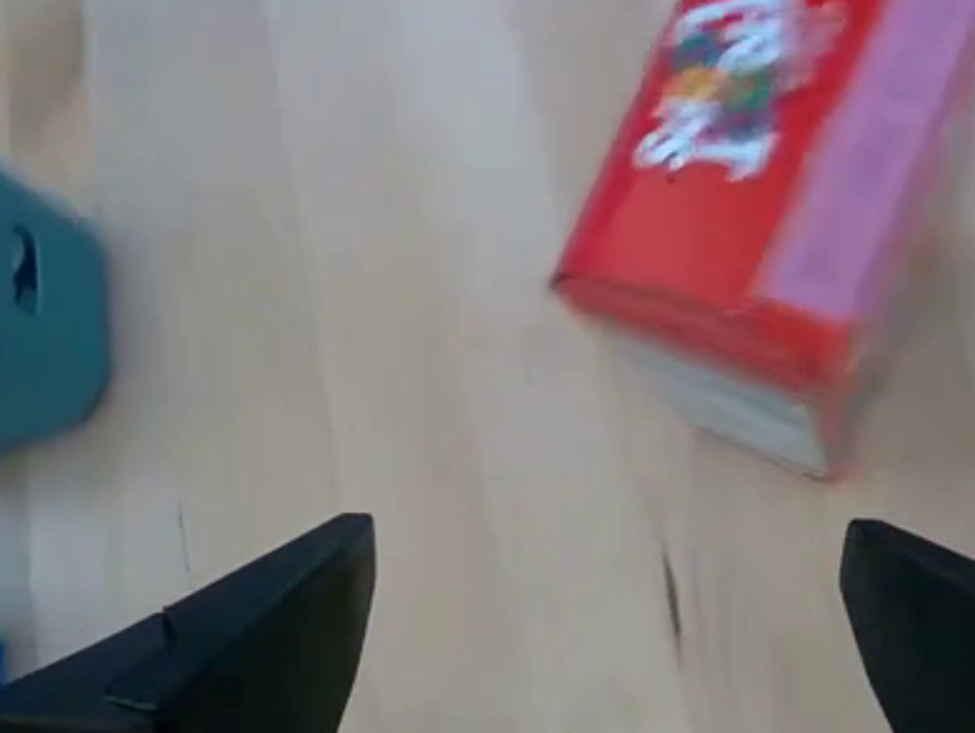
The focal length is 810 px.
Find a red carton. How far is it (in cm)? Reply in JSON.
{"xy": [736, 256], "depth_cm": 10.7}
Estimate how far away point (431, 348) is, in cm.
26.3
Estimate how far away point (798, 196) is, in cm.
10.6
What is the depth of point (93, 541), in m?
0.299
